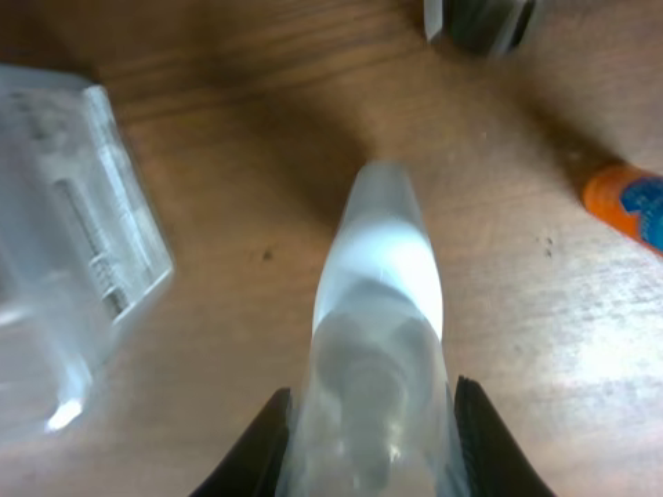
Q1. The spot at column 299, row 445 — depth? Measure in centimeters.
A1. 7.0

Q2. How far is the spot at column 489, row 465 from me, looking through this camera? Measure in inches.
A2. 2.4

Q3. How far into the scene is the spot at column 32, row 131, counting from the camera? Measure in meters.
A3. 0.155

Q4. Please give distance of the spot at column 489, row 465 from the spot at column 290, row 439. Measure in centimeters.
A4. 3.0

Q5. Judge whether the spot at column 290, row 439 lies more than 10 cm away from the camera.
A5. No

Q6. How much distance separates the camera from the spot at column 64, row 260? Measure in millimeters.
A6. 154

